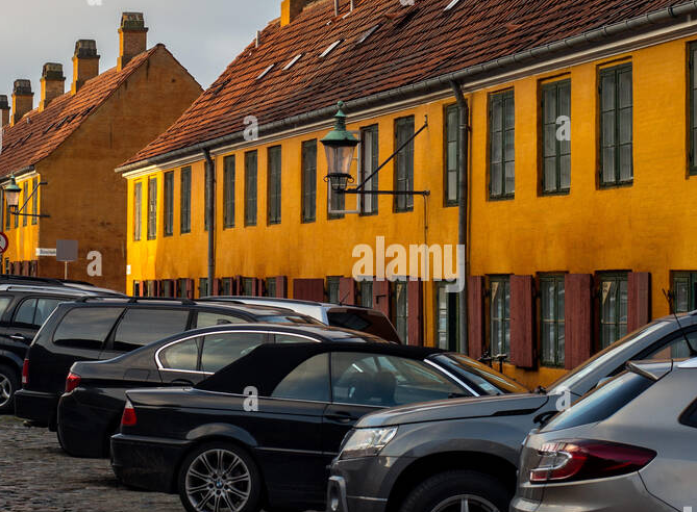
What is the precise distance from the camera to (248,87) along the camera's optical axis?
44.5m

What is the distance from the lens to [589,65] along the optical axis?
24.7m

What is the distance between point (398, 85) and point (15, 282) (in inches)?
298

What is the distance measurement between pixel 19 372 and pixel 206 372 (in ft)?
32.5

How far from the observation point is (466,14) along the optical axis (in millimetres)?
31609

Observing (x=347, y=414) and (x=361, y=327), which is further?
(x=361, y=327)

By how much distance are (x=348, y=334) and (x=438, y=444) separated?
560cm

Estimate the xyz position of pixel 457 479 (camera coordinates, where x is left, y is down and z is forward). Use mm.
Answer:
(-638, 1304, 9985)

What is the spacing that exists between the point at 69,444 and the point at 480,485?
728cm

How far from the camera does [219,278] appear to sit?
42.2m

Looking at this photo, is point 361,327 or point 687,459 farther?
point 361,327

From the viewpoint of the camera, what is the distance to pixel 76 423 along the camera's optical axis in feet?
53.4

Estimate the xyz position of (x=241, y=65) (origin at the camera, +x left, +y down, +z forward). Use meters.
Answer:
(3.04, -5.43, 49.25)

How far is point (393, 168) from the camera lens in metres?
31.5

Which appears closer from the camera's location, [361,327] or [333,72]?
[361,327]

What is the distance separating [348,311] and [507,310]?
7037 millimetres

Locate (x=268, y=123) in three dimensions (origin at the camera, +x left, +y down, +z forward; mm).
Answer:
(1720, -2852, 37167)

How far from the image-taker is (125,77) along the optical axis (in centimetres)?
6395

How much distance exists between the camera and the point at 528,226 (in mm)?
26231

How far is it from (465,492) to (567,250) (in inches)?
606

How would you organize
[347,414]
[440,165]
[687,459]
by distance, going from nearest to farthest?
[687,459] → [347,414] → [440,165]

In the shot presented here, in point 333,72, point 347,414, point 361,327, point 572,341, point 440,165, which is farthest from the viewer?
point 333,72

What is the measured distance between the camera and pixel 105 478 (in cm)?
1714
